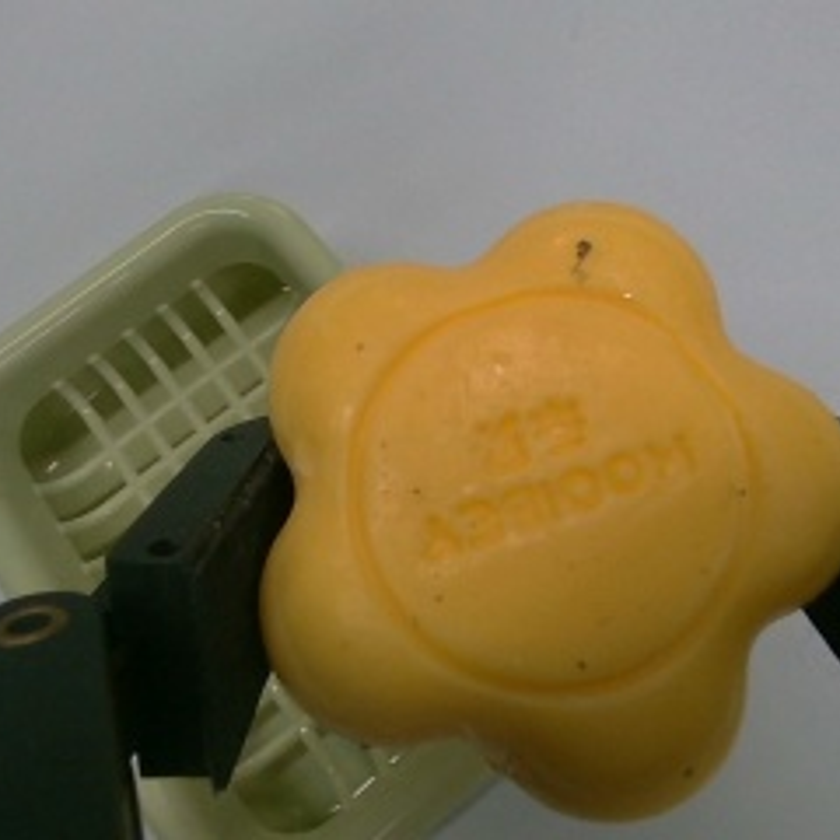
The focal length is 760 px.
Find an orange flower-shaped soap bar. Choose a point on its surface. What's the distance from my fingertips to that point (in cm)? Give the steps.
Where the fingertips would meet: pixel (527, 470), depth ~ 11.4 cm
Orange flower-shaped soap bar: pixel (582, 502), depth ~ 6.8 cm
Forward = object depth - fingertip depth = 6.8 - 11.4 = -4.6 cm
Right of the fingertips ~ 0.1 cm
Down from the fingertips ~ 0.0 cm
Straight-line distance = sqrt(forward**2 + right**2 + down**2) = sqrt((-4.6)**2 + 0.1**2 + 0.0**2) = 4.6 cm
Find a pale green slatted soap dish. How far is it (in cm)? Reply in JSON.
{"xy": [99, 393], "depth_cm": 16.2}
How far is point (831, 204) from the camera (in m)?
0.182
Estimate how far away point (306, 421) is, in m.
0.075
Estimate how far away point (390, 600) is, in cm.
6.7
